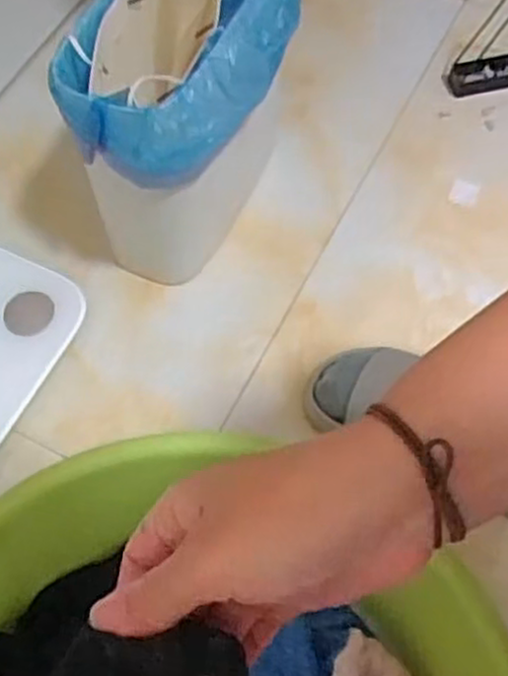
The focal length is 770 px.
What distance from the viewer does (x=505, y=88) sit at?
0.969 m

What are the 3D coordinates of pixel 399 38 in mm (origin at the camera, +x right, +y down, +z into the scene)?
(189, -393, 1059)

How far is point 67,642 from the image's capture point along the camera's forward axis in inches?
29.33

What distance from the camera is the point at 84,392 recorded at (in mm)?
793

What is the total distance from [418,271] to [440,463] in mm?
637

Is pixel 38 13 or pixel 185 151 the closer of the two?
pixel 185 151

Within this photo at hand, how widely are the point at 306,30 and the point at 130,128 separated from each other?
461mm

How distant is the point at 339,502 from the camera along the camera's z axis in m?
0.240

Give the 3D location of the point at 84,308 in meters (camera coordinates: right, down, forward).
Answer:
(-0.179, -0.030, 0.800)

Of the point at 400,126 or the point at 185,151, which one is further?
the point at 400,126

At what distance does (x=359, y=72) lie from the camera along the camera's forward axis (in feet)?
3.362

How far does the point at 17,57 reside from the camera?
1166mm

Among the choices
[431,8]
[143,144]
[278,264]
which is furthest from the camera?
[431,8]

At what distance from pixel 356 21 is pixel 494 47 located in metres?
0.182

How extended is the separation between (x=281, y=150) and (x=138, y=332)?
0.973 feet

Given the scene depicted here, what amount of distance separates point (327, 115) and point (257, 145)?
0.118 m

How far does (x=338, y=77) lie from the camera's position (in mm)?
1016

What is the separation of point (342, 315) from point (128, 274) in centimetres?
23.6

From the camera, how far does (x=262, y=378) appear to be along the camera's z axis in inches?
31.60

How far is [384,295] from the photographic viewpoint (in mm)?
839

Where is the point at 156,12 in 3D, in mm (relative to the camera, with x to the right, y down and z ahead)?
(-86, -283, 681)

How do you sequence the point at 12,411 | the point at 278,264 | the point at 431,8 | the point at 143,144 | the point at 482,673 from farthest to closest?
1. the point at 431,8
2. the point at 278,264
3. the point at 12,411
4. the point at 143,144
5. the point at 482,673

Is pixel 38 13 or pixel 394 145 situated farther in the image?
pixel 38 13
